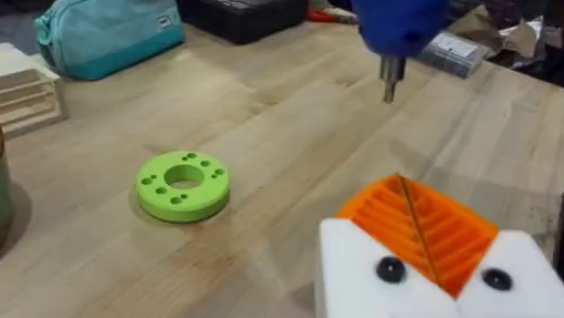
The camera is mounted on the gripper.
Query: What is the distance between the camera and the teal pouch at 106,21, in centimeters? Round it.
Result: ~56 centimeters
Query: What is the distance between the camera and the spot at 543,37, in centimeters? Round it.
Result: ~155 centimeters
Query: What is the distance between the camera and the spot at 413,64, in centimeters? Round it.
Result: ~78 centimeters
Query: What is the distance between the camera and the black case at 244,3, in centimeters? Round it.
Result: ~72 centimeters
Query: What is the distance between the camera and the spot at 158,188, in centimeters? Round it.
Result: ~38 centimeters
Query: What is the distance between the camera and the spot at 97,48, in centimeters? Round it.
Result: ~55 centimeters
